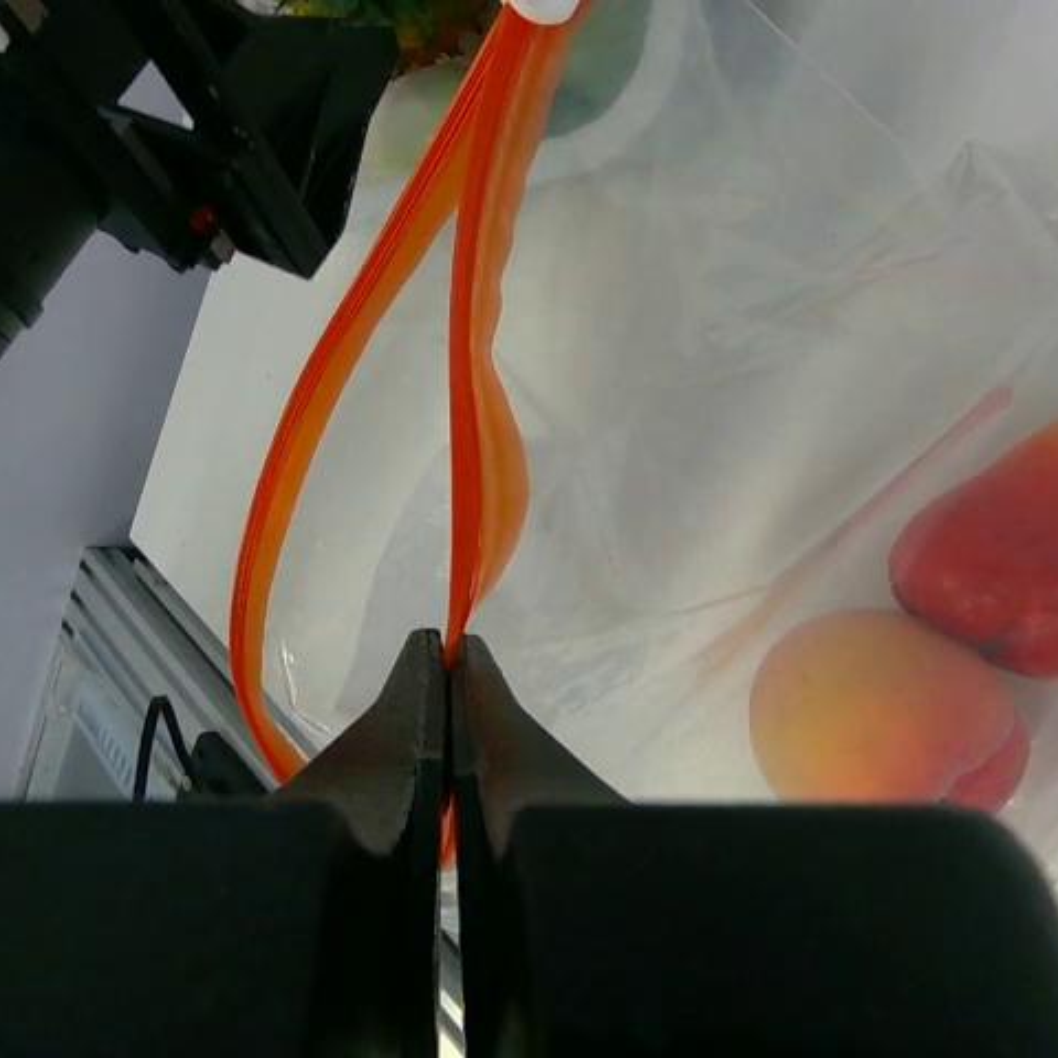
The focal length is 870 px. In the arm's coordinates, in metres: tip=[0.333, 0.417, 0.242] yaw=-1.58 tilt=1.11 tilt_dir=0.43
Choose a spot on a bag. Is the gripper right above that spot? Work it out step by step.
Bag: pixel (770, 342)
Where the gripper would land: (846, 621)
Error right in the picture ≈ -0.024 m
Error up in the picture ≈ 0.110 m
Picture right, in the arm's axes = (cos(yaw), sin(yaw)) = (cos(-1.58), sin(-1.58)) = (-0.009, -1.000)
Picture up, in the arm's axes = (-sin(yaw), cos(yaw)) = (1.000, -0.009)
Move = error right × picture right + error up × picture up = -0.024 × (-0.009, -1.000) + 0.110 × (1.000, -0.009) = (0.110, 0.023) m
Goal = tip + move = (0.333, 0.417) + (0.110, 0.023) = (0.443, 0.440) m
Length of the move = √(0.110² + 0.023²) = 0.112 m
Lined up (within 0.02 m)? 0.112 ≥ 0.02, so no
